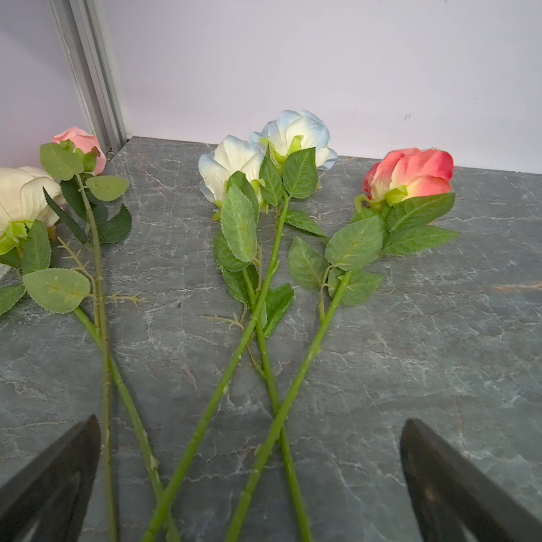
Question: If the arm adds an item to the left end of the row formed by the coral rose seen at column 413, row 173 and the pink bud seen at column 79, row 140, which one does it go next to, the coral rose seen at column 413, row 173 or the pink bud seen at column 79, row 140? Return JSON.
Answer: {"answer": "the pink bud"}

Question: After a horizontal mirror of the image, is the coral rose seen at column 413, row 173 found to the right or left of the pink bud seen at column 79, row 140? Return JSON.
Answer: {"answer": "left"}

